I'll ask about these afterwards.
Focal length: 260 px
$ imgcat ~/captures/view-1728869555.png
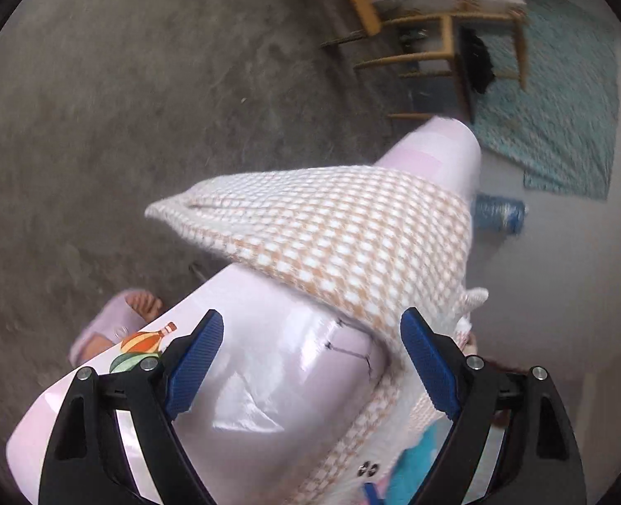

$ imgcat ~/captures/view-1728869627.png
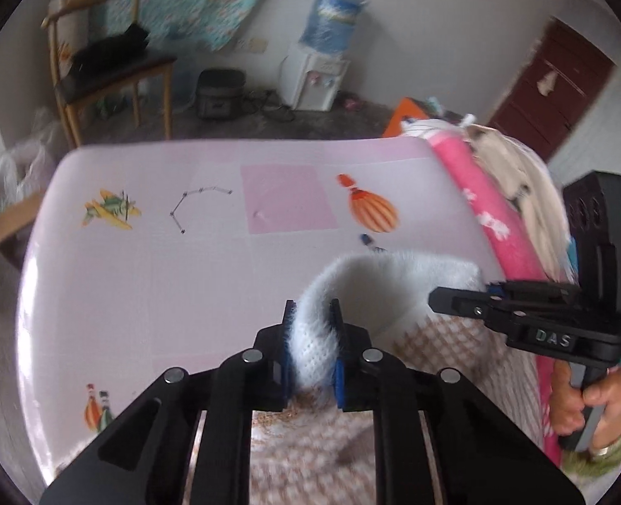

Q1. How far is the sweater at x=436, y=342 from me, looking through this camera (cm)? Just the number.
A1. 16.2

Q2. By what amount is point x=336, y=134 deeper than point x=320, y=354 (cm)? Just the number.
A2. 116.7

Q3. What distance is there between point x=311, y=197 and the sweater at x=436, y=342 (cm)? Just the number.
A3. 19.6

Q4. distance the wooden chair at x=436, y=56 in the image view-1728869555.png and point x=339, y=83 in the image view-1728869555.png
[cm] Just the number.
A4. 36.4

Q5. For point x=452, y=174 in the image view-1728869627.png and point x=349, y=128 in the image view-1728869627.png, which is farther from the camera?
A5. point x=349, y=128 in the image view-1728869627.png

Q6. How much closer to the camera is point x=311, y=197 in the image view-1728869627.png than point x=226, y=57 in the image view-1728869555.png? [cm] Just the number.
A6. 15.0

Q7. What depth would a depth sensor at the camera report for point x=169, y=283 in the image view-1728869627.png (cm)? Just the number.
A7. 18.6

